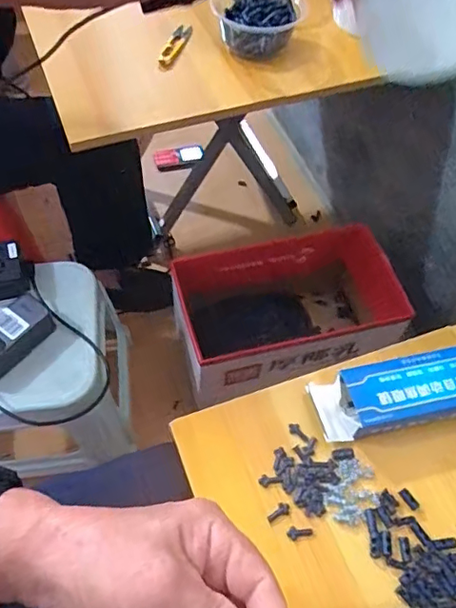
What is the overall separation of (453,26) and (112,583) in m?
0.55

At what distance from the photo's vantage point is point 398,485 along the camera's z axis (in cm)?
45.0

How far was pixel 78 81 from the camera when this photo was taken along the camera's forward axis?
68.3 cm

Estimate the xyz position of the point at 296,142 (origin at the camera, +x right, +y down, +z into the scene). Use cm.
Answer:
(17.2, -40.6, 134.6)

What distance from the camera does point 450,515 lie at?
0.44 m

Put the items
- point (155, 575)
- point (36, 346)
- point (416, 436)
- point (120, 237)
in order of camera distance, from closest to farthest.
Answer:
point (155, 575) < point (416, 436) < point (36, 346) < point (120, 237)

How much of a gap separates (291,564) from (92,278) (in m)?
0.58

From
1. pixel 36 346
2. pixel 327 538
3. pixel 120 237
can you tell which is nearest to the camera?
pixel 327 538

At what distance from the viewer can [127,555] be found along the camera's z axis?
251 mm

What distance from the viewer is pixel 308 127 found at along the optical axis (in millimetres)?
1307

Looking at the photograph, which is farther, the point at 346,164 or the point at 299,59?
the point at 346,164

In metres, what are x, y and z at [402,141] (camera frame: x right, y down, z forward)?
(0.419, -0.392, 1.296)

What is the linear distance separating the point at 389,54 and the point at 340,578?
1.614 ft

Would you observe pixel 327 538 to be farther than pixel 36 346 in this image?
No

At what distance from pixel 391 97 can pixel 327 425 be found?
987 millimetres

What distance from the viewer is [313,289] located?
1139 mm

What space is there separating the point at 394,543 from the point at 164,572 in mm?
250

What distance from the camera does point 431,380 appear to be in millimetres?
473

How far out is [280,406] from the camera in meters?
0.49

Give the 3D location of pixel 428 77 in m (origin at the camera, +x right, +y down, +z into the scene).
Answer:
(0.217, -0.245, 0.581)

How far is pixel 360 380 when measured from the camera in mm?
473

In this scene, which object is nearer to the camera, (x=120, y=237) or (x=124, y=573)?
(x=124, y=573)

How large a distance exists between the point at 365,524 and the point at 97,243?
2.492ft
